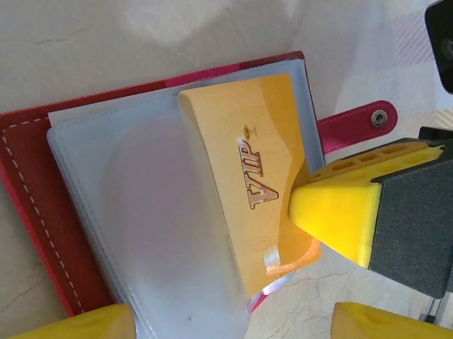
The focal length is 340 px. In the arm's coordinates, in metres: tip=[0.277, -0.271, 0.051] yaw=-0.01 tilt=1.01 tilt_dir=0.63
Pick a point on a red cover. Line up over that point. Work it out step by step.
Red cover: pixel (18, 200)
Where the gripper would land: (177, 309)
Offset right in the image: about -0.043 m
Offset up in the image: about 0.033 m
Image right, in the arm's axes = (cos(yaw), sin(yaw)) = (cos(-0.01), sin(-0.01)) = (1.000, -0.010)
Image up, in the arm's axes = (-sin(yaw), cos(yaw)) = (0.010, 1.000)
Move = offset right * image right + offset up * image up = -0.043 * (1.000, -0.010) + 0.033 * (0.010, 1.000) = (-0.043, 0.033) m
New position = tip + move = (0.277, -0.271) + (-0.043, 0.033) = (0.234, -0.238) m
Length of the move = sqrt((-0.043)^2 + 0.033^2) = 0.054 m
Lined up before moving (within 0.02 m)? 0.054 >= 0.02, so no
